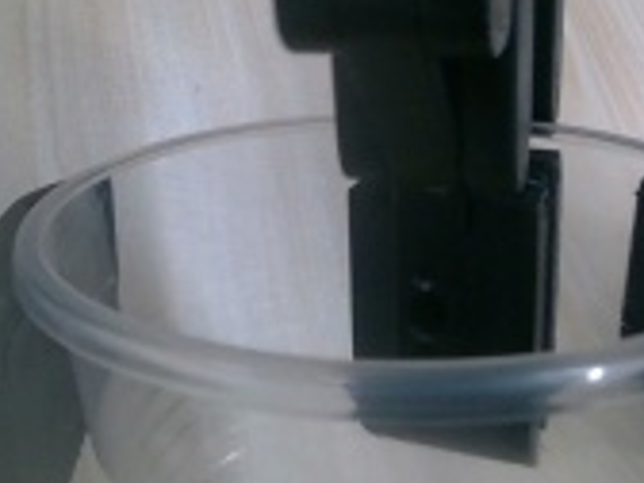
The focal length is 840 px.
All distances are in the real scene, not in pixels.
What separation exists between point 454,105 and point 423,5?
0.053 ft

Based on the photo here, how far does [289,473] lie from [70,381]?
0.028 m

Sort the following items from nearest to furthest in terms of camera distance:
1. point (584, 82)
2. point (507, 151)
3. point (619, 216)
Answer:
point (507, 151)
point (619, 216)
point (584, 82)

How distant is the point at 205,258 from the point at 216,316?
11 mm

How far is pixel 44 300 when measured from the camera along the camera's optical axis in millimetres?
73

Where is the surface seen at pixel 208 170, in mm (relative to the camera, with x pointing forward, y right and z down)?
(126, -17, -11)

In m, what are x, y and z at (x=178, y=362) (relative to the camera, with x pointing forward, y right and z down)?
(0.065, -0.011, 0.009)

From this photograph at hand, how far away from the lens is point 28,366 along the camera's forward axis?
0.076 metres

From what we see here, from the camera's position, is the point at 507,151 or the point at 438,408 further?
the point at 507,151

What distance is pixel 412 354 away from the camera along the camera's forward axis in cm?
10.9

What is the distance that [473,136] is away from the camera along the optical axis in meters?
0.091

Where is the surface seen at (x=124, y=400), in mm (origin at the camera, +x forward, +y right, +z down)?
(70, -17, 13)

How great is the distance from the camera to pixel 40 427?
7.9cm

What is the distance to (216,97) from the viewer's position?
22.5cm

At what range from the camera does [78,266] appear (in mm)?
92

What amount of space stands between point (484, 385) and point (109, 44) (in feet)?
0.607

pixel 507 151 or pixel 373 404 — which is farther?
pixel 507 151

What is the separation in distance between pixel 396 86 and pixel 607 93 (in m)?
0.223

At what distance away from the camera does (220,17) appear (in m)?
0.240

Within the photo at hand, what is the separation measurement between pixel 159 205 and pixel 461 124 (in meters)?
0.048

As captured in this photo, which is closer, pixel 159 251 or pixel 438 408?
pixel 438 408

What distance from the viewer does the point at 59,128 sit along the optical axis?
0.204 m

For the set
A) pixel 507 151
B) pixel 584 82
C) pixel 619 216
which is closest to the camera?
pixel 507 151
